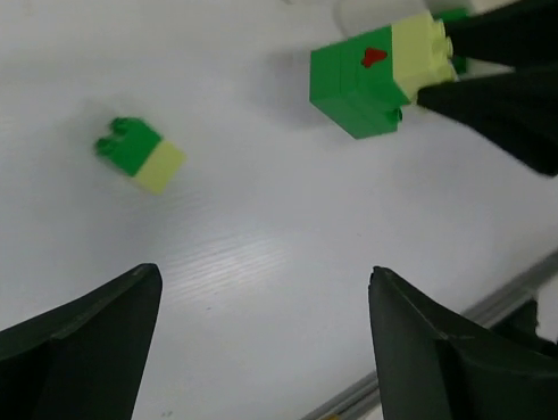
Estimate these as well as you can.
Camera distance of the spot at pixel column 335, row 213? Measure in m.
Its depth is about 0.417 metres.
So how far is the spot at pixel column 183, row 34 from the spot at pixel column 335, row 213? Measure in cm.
Somewhere around 20.3 centimetres.
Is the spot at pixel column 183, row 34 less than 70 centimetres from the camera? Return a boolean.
true
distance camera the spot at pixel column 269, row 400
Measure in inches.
The spot at pixel column 269, row 400 sits about 15.9 inches away.
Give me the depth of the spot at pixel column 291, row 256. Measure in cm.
39.2 centimetres.
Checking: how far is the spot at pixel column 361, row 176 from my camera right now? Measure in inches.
The depth is 16.9 inches.
